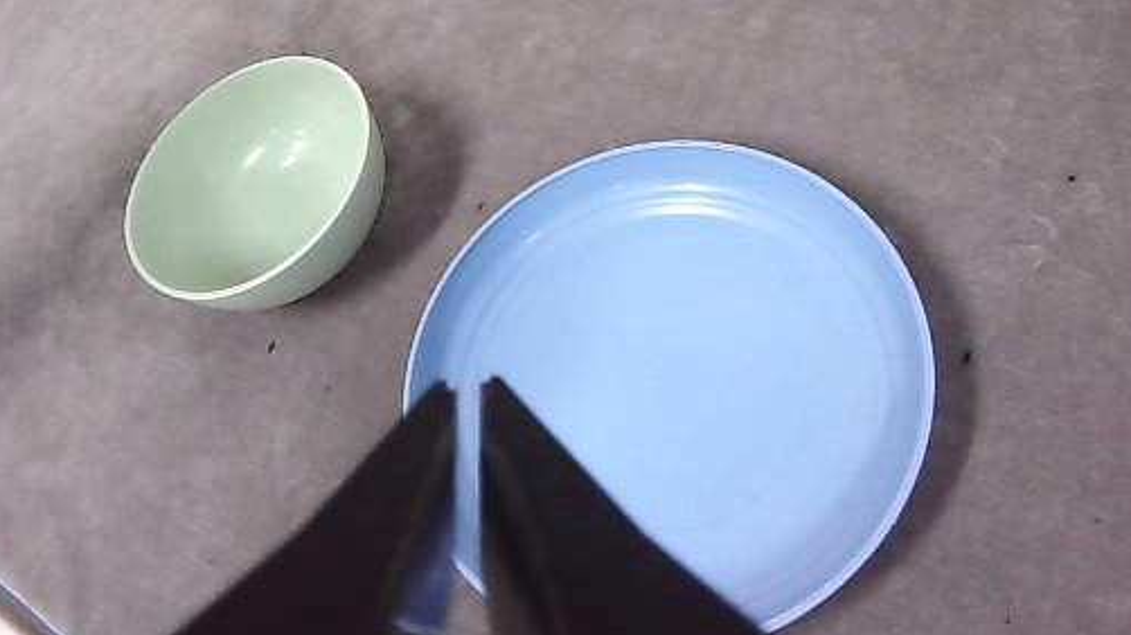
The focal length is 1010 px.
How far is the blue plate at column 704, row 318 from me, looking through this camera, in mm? 406 mm
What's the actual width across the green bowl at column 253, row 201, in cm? 13.2 cm
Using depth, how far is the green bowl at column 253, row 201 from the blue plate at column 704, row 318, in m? 0.252 m
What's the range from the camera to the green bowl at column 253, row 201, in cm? 54.1 cm
